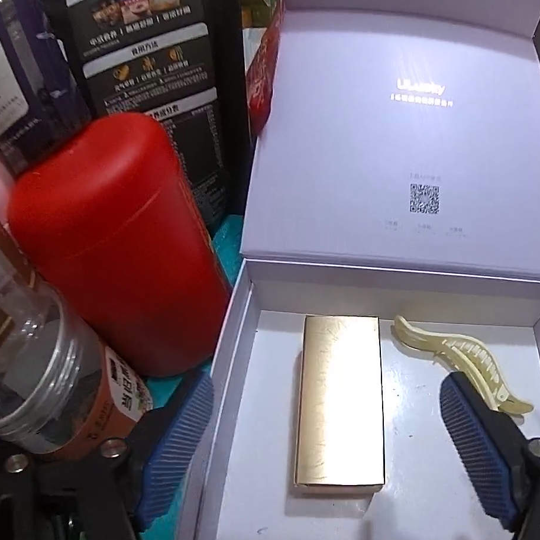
**Question:** If this photo were printed on thin paper and held up to a light, would the lid at (408, 145) look to the right or left of the red canister at (106, 217) when seen from the front?
A) left
B) right
**Answer:** B

**Question:** Would the lilac gift box at (408, 187) be cut away before the middle if you cropped the photo bit by bit from its right side?
A) no
B) yes
**Answer:** B

**Question:** Which is horizontally closer to the left edge of the image, the black pouch at (142, 6) or the lid at (408, 145)?
A) the black pouch
B) the lid
**Answer:** A

**Question:** Imagine wiping the image blank with a sideways stroke beginning at the left border. Does the black pouch at (142, 6) vanish ahead of the centre point?
A) no
B) yes
**Answer:** B

**Question:** Suppose a person claims the red canister at (106, 217) is closer to the lens than the lid at (408, 145). Is that person right or wrong?
A) right
B) wrong
**Answer:** A

